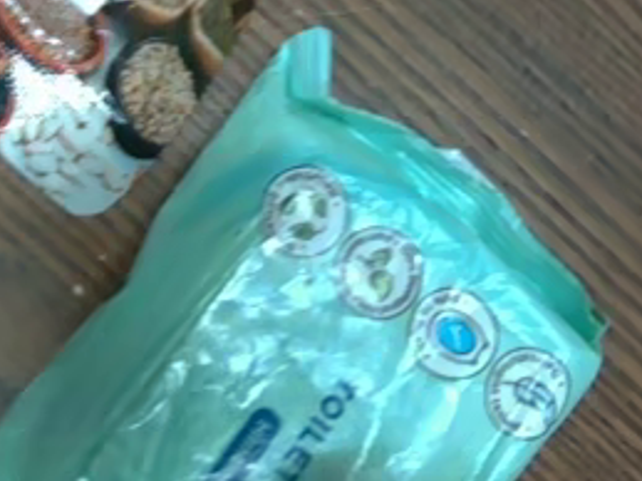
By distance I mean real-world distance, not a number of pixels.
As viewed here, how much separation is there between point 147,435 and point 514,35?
10.0 cm

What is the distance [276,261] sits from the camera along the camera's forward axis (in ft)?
0.401

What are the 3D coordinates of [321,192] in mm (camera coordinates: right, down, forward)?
(0, -7, 126)

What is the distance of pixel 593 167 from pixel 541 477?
0.059 meters

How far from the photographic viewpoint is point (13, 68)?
124 mm

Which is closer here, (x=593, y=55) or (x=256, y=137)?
(x=256, y=137)

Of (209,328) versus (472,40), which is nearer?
(209,328)

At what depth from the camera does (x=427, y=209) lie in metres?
0.131

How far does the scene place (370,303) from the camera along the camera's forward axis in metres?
0.125

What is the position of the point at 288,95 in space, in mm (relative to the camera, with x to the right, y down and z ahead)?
(-6, -23, 131)

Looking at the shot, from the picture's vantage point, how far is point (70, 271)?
0.457ft

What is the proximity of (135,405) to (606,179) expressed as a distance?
0.099 meters

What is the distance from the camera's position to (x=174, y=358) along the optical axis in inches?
4.59

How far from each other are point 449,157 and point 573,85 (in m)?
0.039

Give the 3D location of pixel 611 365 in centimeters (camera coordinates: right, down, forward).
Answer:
(5.4, 2.4, 15.9)

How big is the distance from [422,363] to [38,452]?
2.34 inches

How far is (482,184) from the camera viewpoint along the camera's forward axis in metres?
0.136

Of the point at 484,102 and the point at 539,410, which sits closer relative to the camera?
the point at 539,410

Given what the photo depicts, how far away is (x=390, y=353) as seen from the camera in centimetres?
12.5

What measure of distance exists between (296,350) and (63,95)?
0.056 metres

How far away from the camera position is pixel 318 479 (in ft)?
0.393
